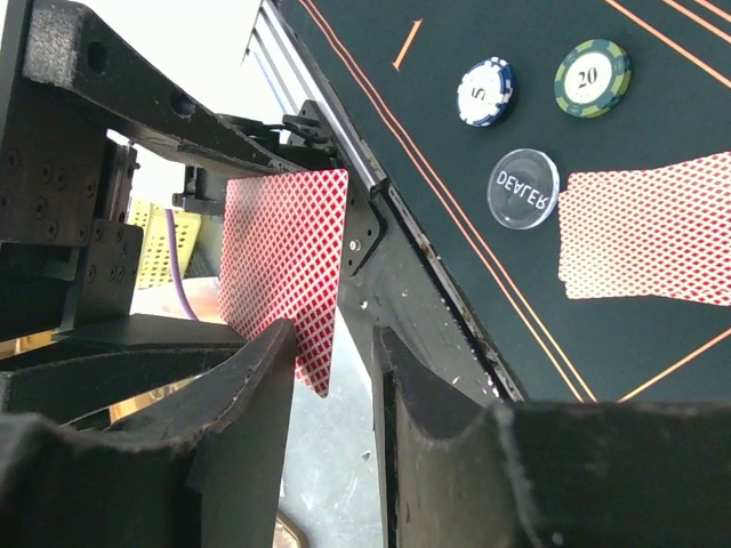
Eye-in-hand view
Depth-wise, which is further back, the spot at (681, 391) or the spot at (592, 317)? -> spot at (592, 317)
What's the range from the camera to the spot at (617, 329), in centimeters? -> 26.6
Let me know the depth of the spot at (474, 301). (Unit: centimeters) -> 34.8
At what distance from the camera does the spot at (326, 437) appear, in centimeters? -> 51.5
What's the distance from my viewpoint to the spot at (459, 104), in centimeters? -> 33.7
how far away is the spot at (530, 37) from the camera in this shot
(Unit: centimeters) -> 30.6
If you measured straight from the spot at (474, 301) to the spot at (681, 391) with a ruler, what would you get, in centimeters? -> 13.7
